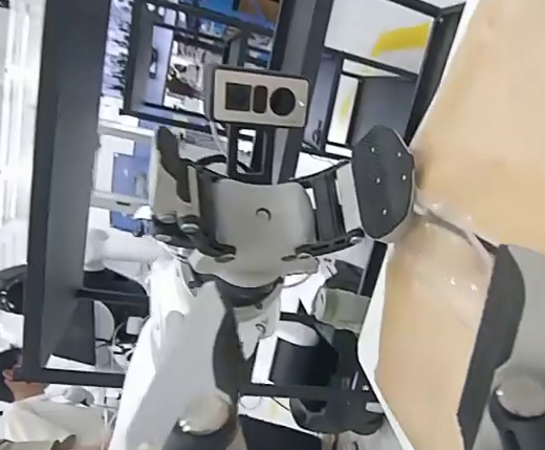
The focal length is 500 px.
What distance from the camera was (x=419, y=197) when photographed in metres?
0.25

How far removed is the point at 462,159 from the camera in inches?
8.69

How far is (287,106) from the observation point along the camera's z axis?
337mm

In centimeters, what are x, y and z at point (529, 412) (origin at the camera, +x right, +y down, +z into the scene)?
(3.9, 2.9, 7.2)

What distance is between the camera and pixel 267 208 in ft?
0.94

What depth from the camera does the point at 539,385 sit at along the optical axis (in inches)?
3.00

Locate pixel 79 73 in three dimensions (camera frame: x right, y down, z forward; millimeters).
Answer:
(-260, -201, 755)

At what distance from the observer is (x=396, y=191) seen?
0.26 metres

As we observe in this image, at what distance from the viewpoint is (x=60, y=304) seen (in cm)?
83.8

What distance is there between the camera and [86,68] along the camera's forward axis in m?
0.79

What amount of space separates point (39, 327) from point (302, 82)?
576 mm

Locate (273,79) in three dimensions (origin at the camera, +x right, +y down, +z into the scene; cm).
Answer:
(-0.1, -9.0, 33.2)

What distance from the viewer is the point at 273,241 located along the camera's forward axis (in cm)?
28.6
